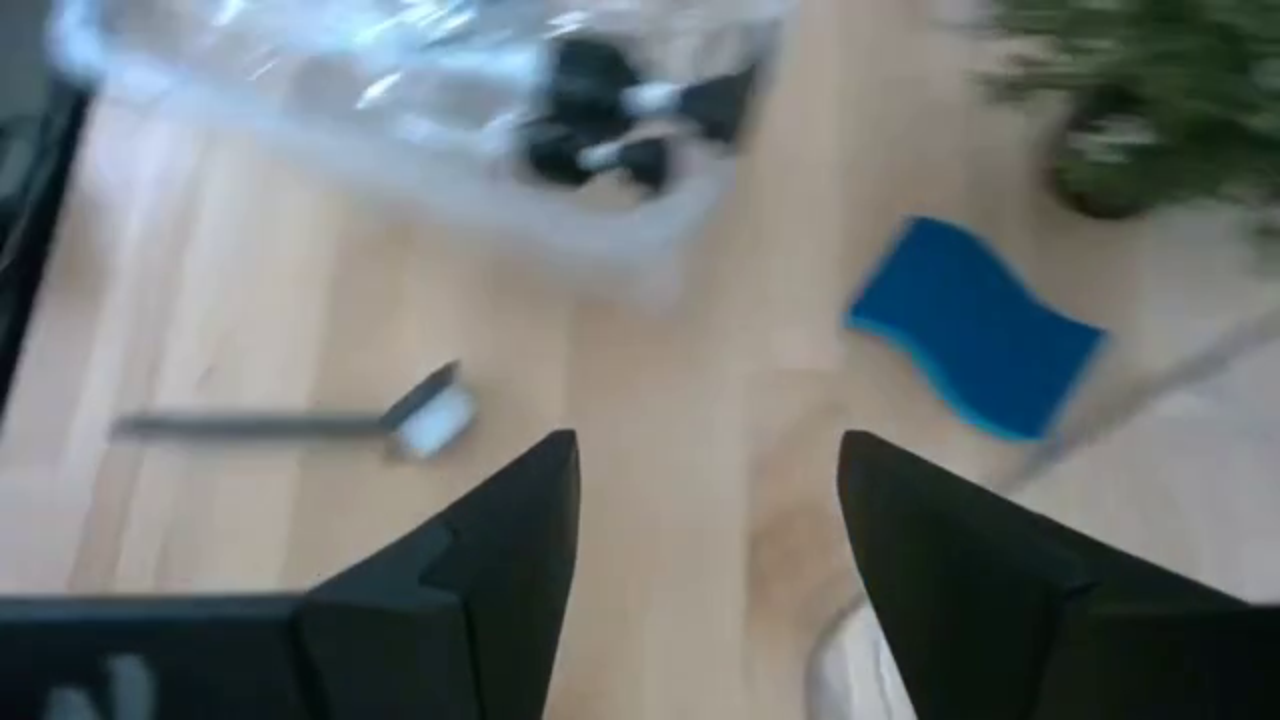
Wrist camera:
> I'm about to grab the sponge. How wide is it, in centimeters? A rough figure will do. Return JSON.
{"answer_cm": 7}
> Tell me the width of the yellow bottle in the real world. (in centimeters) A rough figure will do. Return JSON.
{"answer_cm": null}
